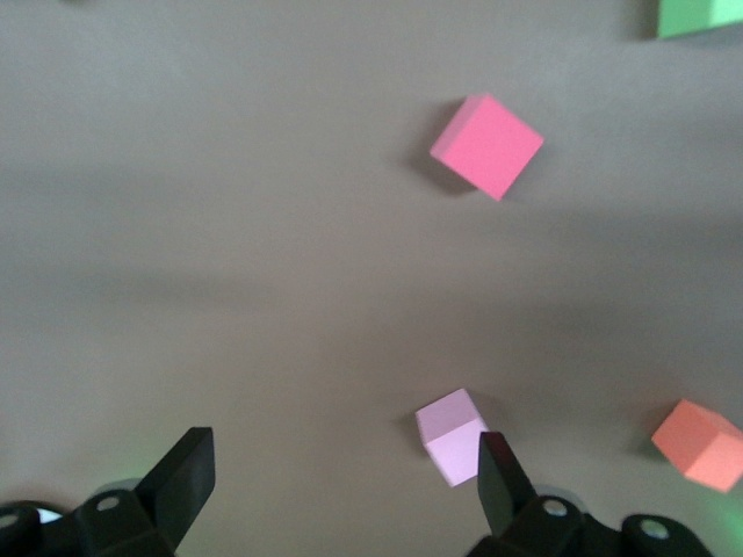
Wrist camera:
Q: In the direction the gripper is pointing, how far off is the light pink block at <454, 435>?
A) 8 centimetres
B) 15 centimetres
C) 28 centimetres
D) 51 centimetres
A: C
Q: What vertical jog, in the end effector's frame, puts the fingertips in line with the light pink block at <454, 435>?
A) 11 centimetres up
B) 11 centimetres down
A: B
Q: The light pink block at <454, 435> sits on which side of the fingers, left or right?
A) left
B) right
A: B
